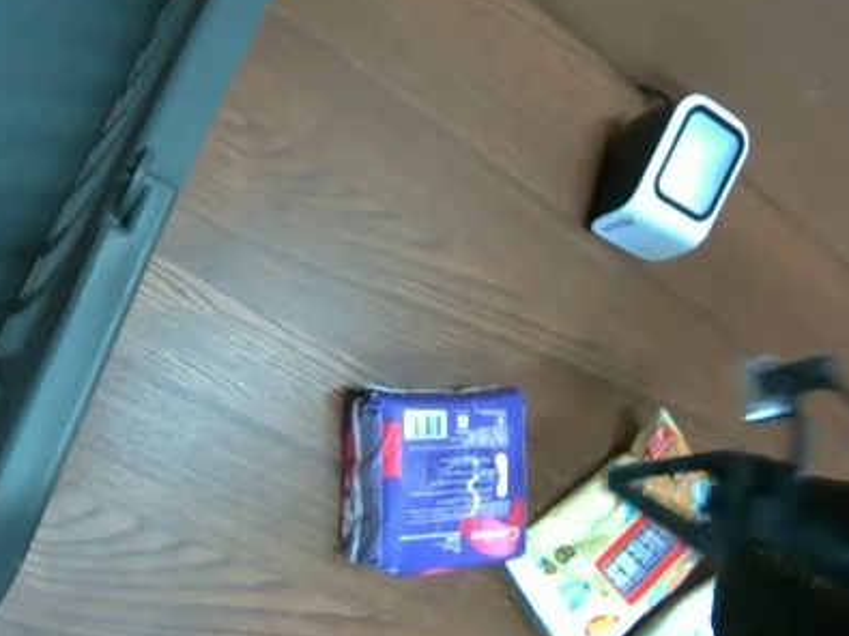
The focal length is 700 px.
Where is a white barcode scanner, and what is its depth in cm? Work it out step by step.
Position in the image: (680, 151)
Endpoints: (627, 249), (704, 95)
Size in pixels = √((704 - 627)² + (249 - 95)²) = 172 px
Physical size ≈ 14.0 cm
Depth = focal length · physical size / size in pixels = 700 · 14.0 / 172 = 57.0 cm
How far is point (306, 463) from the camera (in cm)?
50.3
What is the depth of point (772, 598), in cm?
7.7
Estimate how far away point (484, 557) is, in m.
0.492
